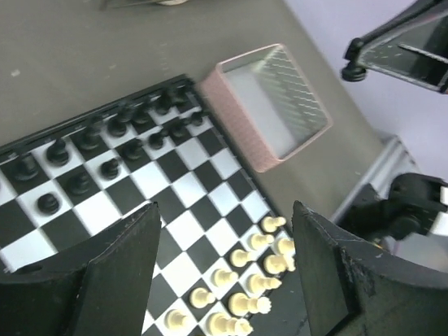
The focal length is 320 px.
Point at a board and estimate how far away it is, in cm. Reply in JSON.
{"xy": [206, 195], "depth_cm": 40.7}
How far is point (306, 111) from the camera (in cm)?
58.6
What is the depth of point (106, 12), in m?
0.449
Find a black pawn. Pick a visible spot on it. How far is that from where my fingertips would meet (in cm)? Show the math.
Where the fingertips would meet: pixel (224, 210), depth ≈ 14.9 cm
Black pawn: pixel (48, 202), depth ≈ 29.9 cm
Forward = object depth - fingertip depth = 29.9 - 14.9 = 15.0 cm
Right of the fingertips ≈ -16.7 cm
Down from the fingertips ≈ 1.2 cm
Distance = √(forward² + right² + down²) = √(15.0² + (-16.7)² + 1.2²) = 22.5 cm
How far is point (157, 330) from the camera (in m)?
0.322
